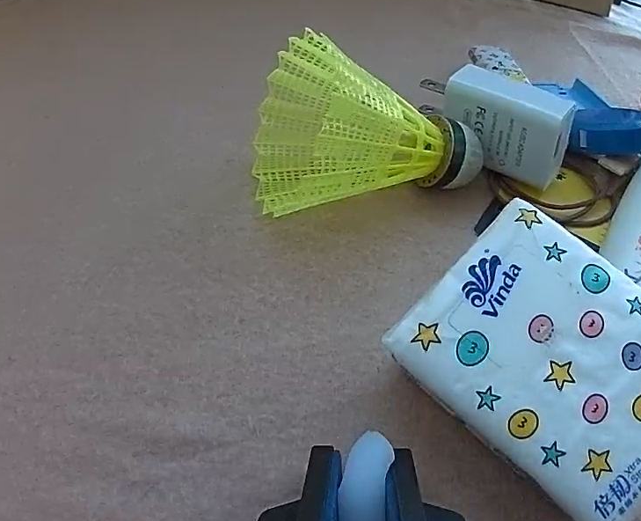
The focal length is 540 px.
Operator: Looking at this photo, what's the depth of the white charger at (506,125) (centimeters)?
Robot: 18.9 cm, roughly.
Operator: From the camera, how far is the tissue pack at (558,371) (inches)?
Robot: 4.4 in or so.
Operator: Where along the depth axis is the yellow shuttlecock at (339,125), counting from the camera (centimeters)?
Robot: 15.3 cm.
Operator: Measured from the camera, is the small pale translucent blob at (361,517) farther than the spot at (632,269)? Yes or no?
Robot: No.
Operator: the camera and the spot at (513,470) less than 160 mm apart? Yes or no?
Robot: Yes.
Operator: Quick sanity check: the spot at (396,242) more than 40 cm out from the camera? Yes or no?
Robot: No.
